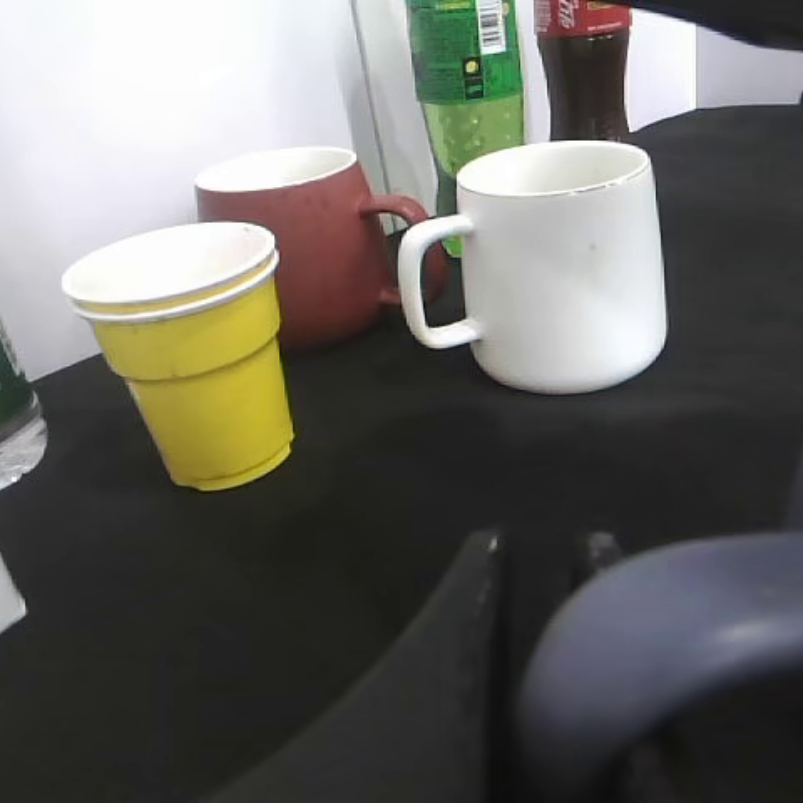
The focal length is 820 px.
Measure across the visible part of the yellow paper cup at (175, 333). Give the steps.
Actual span ≈ 10.2 cm
Edge pixels: (167, 227), (188, 487)
Apparent span = √((188 − 167)² + (487 − 227)²) = 261 px
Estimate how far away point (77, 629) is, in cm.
24.6
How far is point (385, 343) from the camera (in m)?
0.40
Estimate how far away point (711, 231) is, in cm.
49.2
